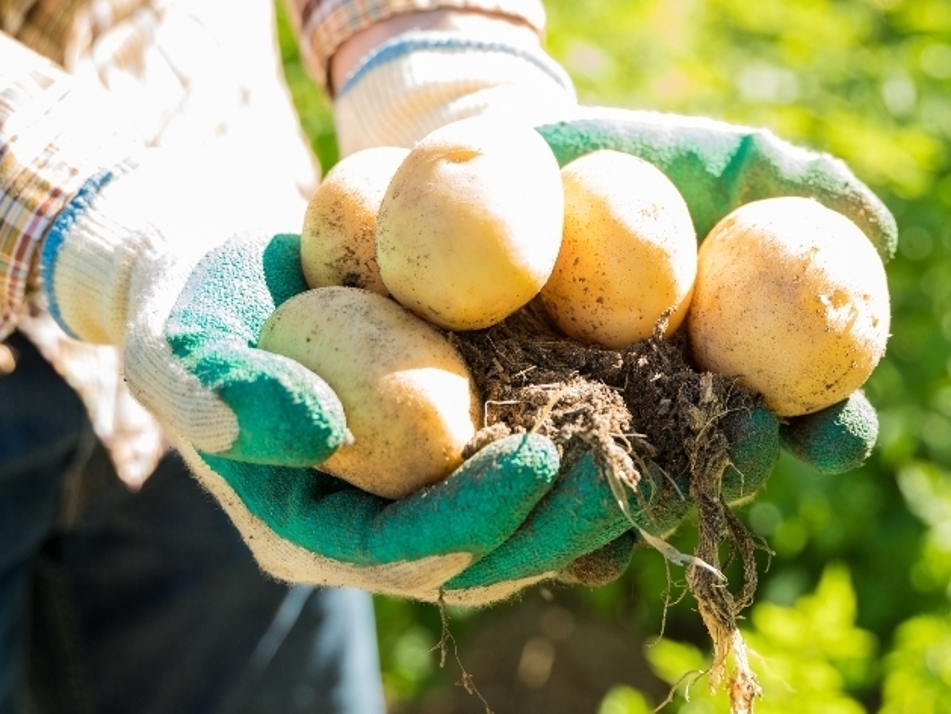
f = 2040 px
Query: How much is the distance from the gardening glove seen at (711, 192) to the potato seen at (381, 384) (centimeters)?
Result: about 17.2cm
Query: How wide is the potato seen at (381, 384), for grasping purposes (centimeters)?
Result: about 6.0cm
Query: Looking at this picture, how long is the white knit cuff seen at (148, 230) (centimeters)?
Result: about 8.3cm
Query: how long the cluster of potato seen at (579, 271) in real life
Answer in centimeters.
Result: about 21.6cm
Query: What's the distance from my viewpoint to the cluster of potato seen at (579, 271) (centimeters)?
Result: about 74.1cm
